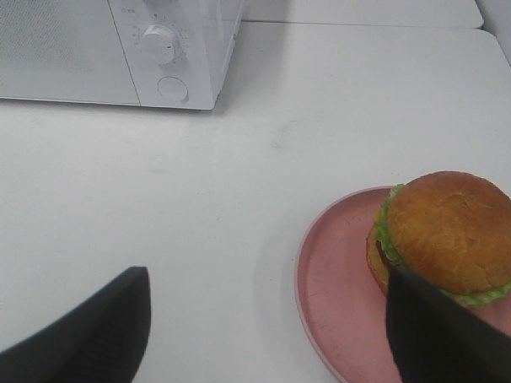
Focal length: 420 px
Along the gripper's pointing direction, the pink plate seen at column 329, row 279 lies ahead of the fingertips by 8.8 in.
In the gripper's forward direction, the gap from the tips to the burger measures 6.8 in.
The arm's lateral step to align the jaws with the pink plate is 2.3 in right.
